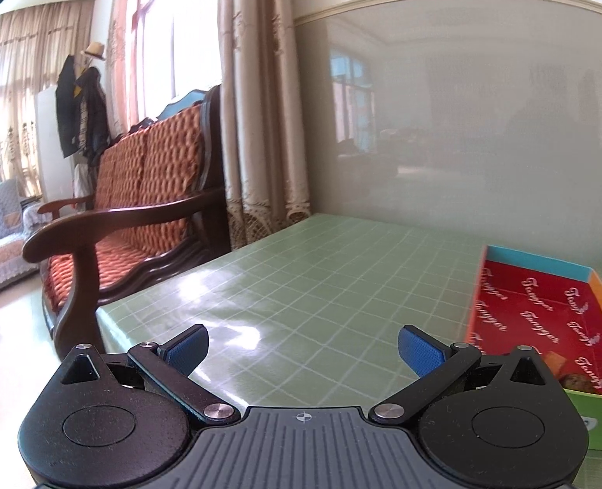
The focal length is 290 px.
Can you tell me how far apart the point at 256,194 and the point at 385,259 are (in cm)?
37.4

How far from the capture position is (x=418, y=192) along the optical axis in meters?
0.584

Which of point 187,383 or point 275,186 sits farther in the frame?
point 275,186

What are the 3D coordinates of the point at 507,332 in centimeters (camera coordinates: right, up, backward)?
(21.5, -8.9, -23.6)

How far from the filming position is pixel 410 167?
57.8cm

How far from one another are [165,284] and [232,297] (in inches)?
4.66

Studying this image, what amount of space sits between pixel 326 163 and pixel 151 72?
1.447 meters

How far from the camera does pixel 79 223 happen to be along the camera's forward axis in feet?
1.591

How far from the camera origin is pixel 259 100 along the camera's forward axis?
62.6 centimetres

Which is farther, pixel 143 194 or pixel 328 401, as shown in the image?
pixel 143 194

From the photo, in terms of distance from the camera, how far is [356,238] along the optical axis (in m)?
0.525

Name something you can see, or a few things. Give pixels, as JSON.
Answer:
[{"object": "brown fruit", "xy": [573, 377]}]

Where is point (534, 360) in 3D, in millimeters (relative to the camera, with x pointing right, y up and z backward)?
(79, -38, -69)

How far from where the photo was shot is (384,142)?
59.9 cm

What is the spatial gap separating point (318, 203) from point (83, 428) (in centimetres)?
74.1

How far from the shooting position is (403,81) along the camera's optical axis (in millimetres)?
524

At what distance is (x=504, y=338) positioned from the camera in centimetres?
22.9

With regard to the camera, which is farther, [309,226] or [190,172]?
[190,172]
